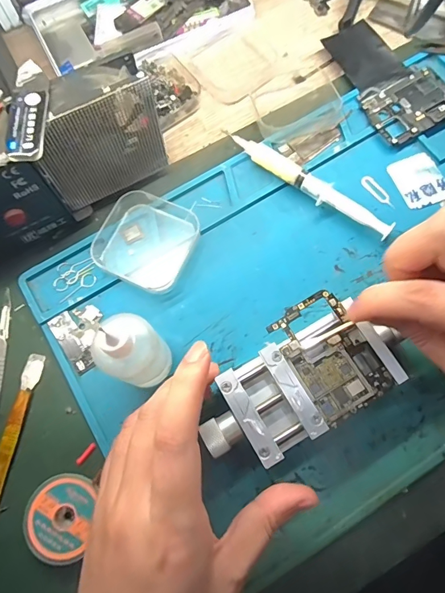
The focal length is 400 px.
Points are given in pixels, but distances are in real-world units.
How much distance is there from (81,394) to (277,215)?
18.4 cm

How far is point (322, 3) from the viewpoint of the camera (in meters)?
0.353

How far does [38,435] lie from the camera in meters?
0.255

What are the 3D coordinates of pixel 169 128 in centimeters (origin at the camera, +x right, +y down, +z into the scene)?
(-4.3, -13.6, 32.5)

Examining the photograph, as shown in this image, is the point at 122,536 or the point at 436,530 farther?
the point at 436,530

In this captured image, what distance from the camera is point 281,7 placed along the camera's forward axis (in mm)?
358

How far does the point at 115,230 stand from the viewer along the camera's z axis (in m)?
0.290

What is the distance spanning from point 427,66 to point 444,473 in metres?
0.303

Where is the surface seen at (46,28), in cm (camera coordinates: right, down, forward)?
(-15.6, -23.9, 35.7)

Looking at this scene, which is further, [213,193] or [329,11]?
[329,11]

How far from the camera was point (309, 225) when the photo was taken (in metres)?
0.292

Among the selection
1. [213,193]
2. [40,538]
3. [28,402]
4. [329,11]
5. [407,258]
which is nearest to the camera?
[407,258]

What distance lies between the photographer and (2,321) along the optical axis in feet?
0.910

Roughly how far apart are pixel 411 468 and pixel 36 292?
0.883 feet

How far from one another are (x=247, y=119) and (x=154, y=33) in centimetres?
11.2

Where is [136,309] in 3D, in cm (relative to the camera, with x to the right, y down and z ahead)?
(-5.9, 0.9, 27.6)

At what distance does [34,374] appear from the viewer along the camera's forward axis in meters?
0.266

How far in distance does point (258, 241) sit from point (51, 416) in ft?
0.596

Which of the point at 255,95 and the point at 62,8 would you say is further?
the point at 62,8

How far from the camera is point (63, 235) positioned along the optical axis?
296 millimetres

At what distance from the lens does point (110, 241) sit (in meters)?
0.286

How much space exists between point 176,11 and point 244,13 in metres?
0.060

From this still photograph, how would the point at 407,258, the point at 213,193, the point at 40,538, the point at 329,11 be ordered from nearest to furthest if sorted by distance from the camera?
the point at 407,258 < the point at 40,538 < the point at 213,193 < the point at 329,11
